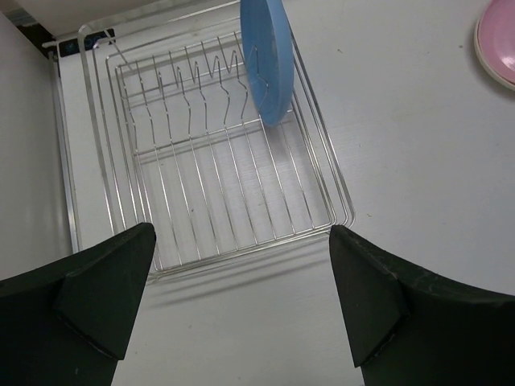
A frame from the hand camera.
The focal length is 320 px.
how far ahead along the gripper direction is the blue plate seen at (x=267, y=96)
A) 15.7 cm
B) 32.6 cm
B
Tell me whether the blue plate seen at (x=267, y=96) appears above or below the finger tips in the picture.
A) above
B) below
A
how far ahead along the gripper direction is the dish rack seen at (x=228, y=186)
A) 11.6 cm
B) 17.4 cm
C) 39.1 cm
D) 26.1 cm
D
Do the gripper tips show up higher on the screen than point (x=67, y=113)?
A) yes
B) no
B
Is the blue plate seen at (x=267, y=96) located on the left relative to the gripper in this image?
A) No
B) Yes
A
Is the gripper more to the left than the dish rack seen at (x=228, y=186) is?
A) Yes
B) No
B
